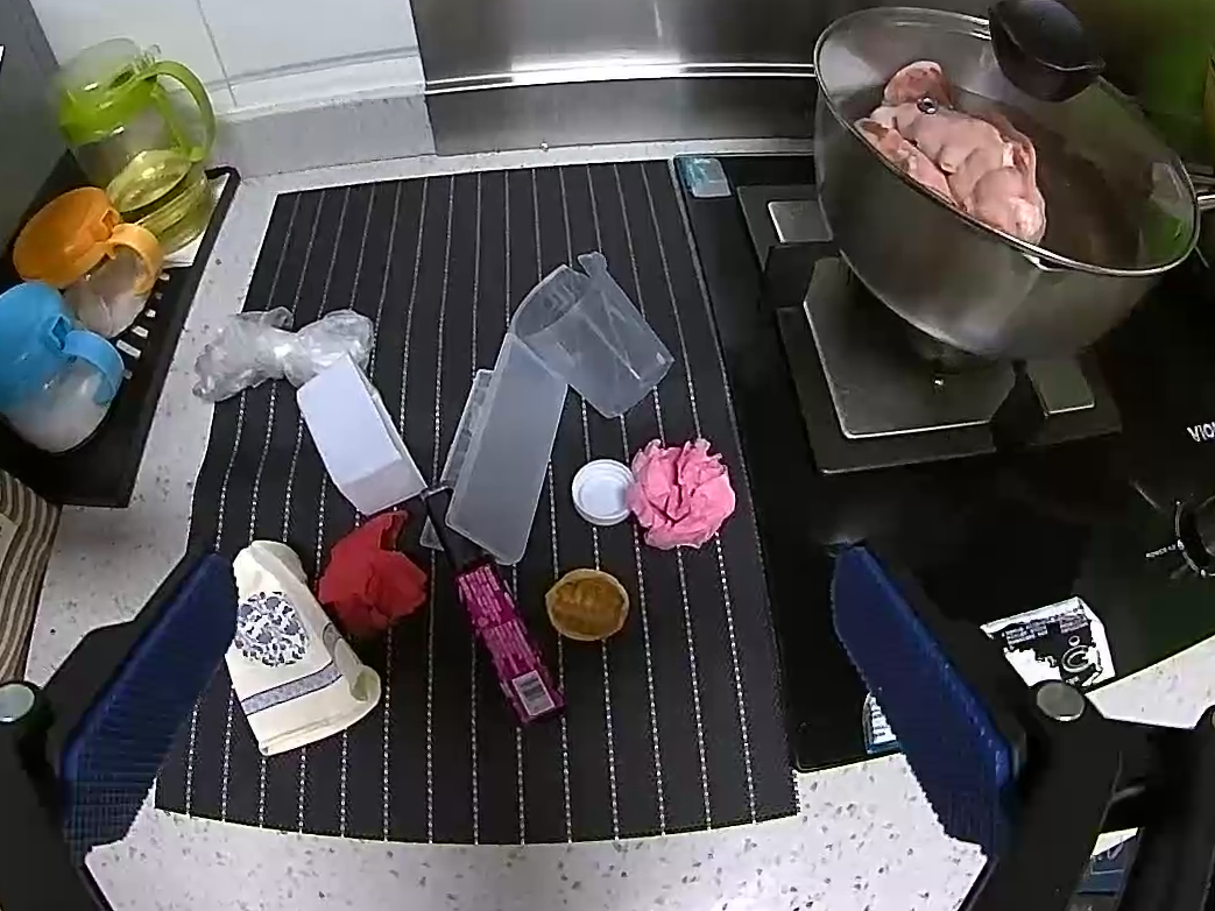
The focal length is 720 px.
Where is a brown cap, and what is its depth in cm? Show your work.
Location: (586, 605)
Edges: (544, 605), (631, 605)
Size in pixels = 631 - 544 = 87 px
Actual size ≈ 4.0 cm
Depth = focal length * actual size / size in pixels = 720 * 4.0 / 87 = 33.1 cm
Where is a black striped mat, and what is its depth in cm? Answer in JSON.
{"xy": [602, 746], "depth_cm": 28.3}
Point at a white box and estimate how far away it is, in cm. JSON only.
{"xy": [357, 438], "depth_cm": 33.7}
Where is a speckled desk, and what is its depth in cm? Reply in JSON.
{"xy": [485, 902], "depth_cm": 24.2}
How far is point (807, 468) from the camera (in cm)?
35.3
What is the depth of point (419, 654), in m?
0.32
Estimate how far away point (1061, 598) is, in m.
0.28
